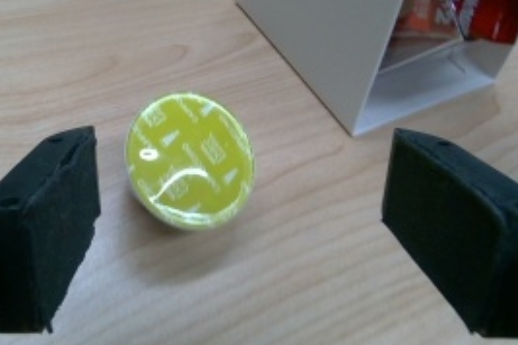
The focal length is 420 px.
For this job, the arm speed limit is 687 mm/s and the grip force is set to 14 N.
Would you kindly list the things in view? Green-topped pod, white box with red packets, gripper fingers, wooden surface
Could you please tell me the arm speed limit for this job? 687 mm/s
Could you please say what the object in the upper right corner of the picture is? An open white box holding red packets
What's the minimum gripper opening that fits around the pod near (191,159)? Measure in inches. 1.9 in.
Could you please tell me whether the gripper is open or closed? The gripper is open.
